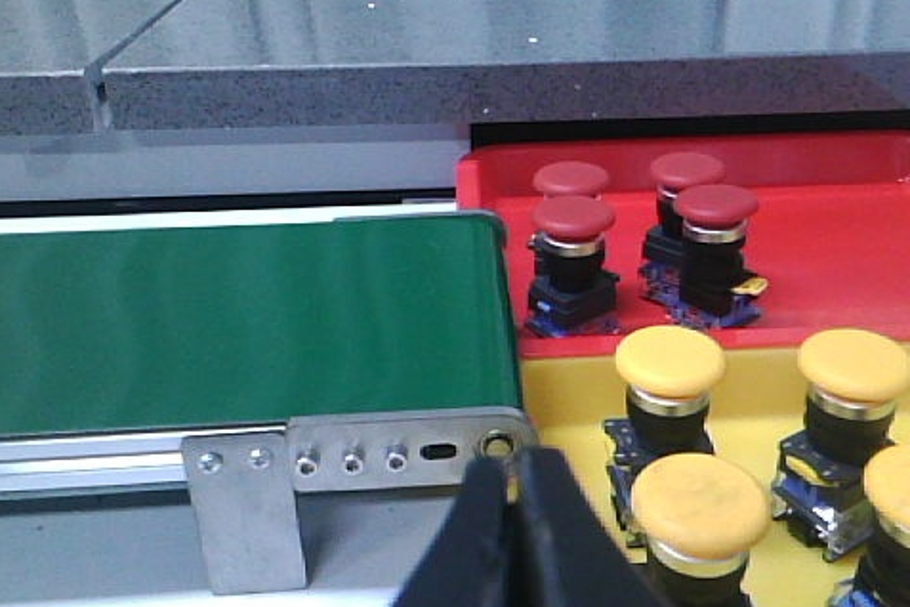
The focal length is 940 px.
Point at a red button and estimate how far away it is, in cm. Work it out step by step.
Position in the image: (561, 216)
Edge pixels: (533, 218), (613, 218)
Size in the image = 613 - 533 = 80 px
Real size ≈ 3.6 cm
Depth = focal length · real size / size in the image = 940 · 3.6 / 80 = 42.3 cm
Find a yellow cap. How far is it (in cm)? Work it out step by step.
Position in the image: (668, 359)
Edge pixels: (615, 361), (723, 361)
Size in the image = 723 - 615 = 108 px
Real size ≈ 3.6 cm
Depth = focal length · real size / size in the image = 940 · 3.6 / 108 = 31.3 cm
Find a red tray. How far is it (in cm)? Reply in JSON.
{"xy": [888, 233], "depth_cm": 56.5}
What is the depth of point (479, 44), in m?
0.612
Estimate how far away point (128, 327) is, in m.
0.355
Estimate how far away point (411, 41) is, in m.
0.620
